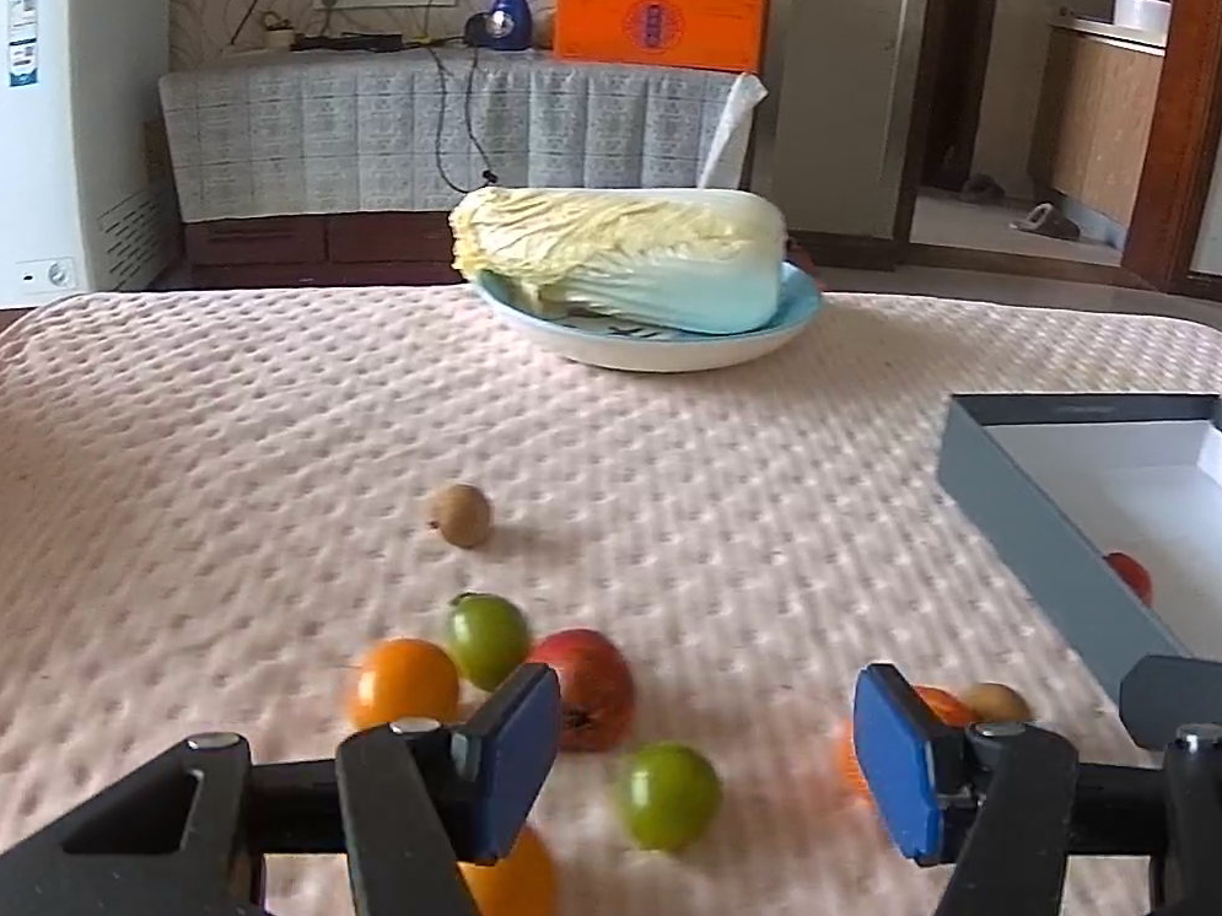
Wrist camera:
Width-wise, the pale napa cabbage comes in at 7.2 cm.
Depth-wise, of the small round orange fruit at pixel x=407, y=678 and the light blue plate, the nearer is the small round orange fruit.
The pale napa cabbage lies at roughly 49.5 cm from the camera.
